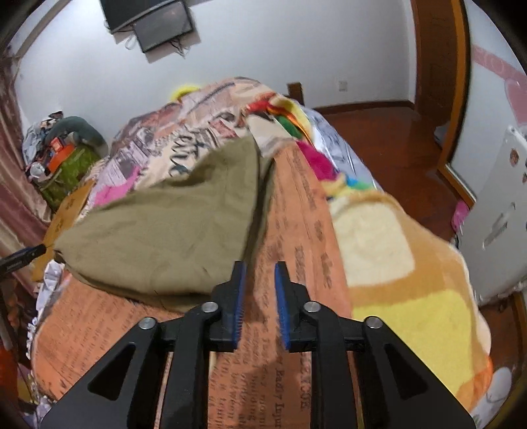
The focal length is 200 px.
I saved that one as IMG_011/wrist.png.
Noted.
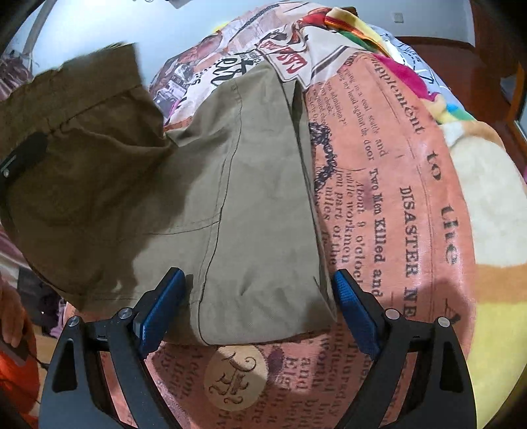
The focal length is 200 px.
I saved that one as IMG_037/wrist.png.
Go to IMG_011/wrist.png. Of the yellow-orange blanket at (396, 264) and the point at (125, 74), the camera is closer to the yellow-orange blanket at (396, 264).
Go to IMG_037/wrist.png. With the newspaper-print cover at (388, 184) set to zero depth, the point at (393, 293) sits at -0.03 m.
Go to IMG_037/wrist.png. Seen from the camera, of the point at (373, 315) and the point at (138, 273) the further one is the point at (138, 273).
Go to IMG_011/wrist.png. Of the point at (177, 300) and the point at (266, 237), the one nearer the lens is the point at (177, 300).
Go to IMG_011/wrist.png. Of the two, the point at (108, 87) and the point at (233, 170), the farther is the point at (108, 87).
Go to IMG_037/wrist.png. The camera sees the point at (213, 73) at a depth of 0.32 m.
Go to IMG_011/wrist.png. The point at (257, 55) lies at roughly 1.14 m from the camera.
